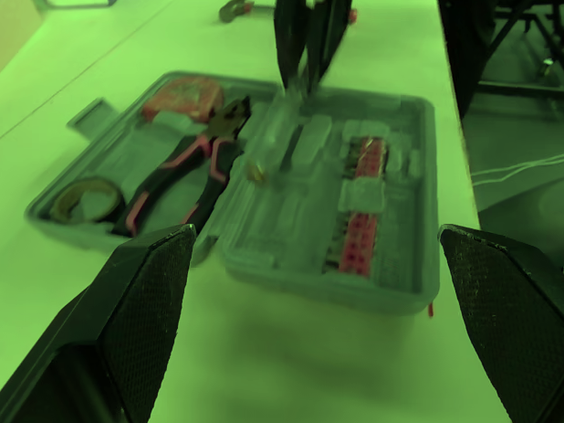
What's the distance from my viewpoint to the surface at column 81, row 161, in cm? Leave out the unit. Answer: 26.2
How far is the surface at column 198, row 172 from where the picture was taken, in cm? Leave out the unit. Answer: 25.3
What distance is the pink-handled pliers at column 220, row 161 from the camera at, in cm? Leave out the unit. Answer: 25.4
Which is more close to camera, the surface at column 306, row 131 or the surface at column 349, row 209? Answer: surface at column 349, row 209
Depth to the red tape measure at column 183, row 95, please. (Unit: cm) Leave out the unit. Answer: 31.0
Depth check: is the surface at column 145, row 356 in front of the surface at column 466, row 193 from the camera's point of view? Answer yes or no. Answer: Yes.
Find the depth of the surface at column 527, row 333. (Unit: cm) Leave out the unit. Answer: 6.6
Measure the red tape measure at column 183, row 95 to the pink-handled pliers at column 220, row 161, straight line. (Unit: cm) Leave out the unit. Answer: 9.6
